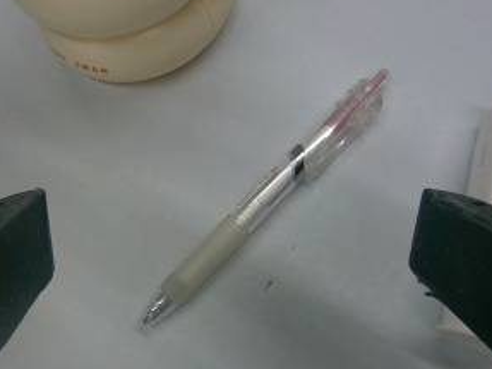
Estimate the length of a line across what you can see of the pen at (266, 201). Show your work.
Real size ≈ 14.7 cm
Opposite edges: (145, 325), (383, 83)
Size in pixels = √((383 - 145)² + (325 - 83)²) = 339 px
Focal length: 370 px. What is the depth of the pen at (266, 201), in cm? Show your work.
Depth = focal length · real size / size in pixels = 370 · 14.7 / 339 = 16.0 cm
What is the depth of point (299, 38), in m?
0.184
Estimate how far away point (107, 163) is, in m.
0.178
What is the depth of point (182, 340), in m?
0.144
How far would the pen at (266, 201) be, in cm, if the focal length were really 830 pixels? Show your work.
Depth = focal length · real size / size in pixels = 830 · 14.7 / 339 = 36.0 cm
